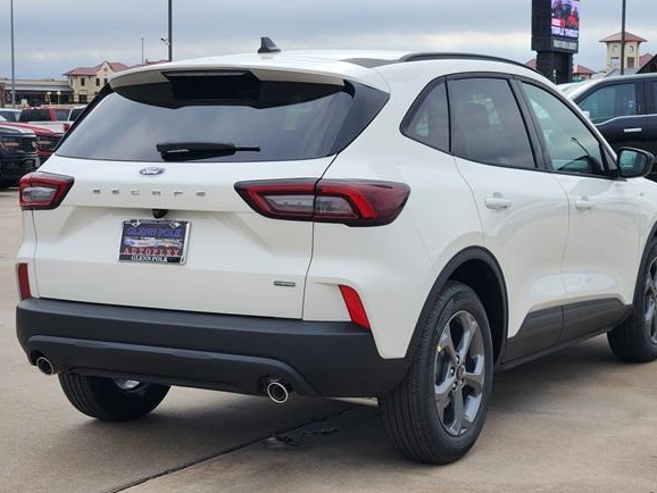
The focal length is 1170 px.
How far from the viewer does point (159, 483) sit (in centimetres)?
475

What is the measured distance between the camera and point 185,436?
5511 mm

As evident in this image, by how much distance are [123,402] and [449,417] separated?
168cm

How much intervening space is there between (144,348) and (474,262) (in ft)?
4.87

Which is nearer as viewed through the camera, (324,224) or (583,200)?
(324,224)

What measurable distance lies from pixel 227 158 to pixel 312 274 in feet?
1.98

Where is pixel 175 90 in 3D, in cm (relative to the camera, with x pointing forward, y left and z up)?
(497, 65, 66)

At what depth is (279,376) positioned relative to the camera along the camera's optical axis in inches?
175

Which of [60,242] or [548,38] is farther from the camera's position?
[548,38]

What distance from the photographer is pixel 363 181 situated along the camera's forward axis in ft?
14.6

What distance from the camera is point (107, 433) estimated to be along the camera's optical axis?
557 cm

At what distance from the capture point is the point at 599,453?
5167mm

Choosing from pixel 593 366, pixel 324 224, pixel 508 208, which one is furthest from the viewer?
pixel 593 366

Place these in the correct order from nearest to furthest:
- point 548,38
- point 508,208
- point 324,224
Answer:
1. point 324,224
2. point 508,208
3. point 548,38

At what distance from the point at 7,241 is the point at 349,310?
10.3 m

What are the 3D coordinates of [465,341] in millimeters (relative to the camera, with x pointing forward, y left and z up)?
(5060, -593, -411)

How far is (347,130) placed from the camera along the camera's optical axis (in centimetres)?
460

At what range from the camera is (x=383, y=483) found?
4.71 m

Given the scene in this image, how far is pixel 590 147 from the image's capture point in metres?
6.61

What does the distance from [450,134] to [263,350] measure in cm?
143

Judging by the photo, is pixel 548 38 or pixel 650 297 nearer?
pixel 650 297

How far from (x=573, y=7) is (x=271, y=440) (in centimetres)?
2570

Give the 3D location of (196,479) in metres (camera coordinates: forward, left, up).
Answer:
(4.79, 0.54, -0.95)
